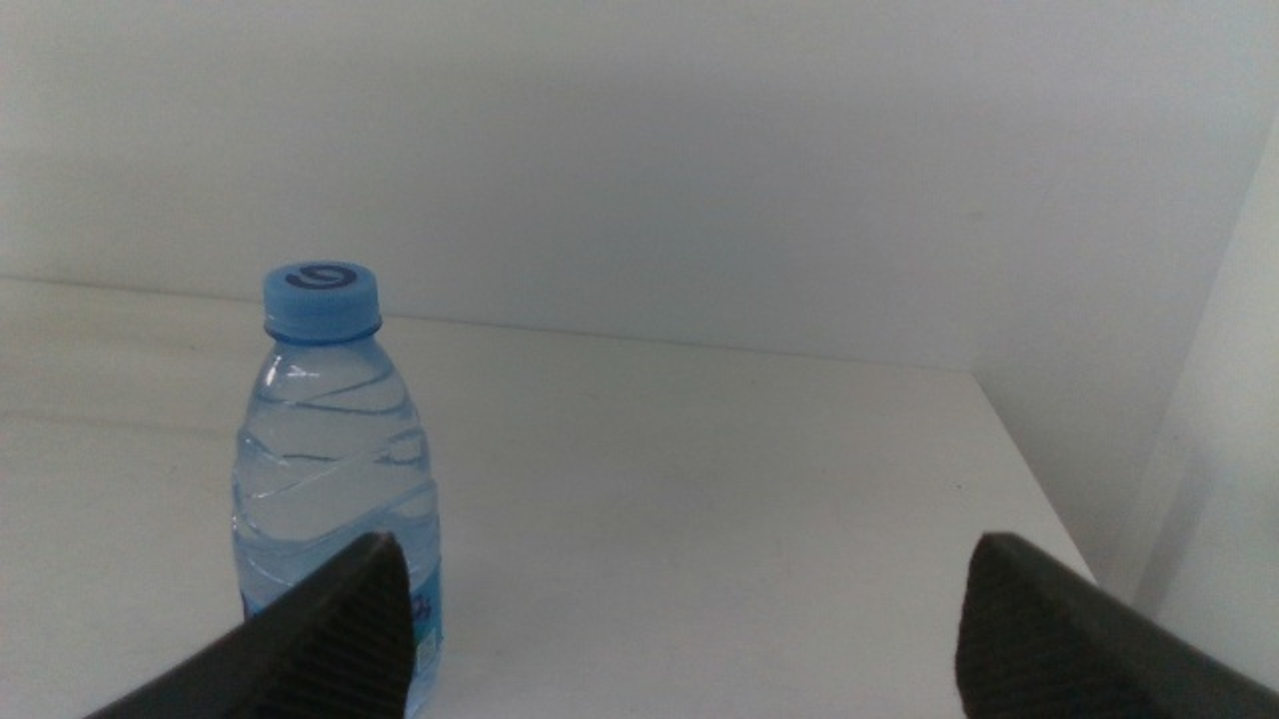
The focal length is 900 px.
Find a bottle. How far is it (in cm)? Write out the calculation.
Location: (330, 478)
Edge pixels: (233, 492), (435, 487)
Apparent size = √((435 - 233)² + (492 - 487)²) = 202 px
Actual size ≈ 6.3 cm
Distance = focal length · actual size / apparent size = 900 · 6.3 / 202 = 28.1 cm
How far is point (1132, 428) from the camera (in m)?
0.671
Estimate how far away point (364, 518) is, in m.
0.281
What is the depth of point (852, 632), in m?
0.392
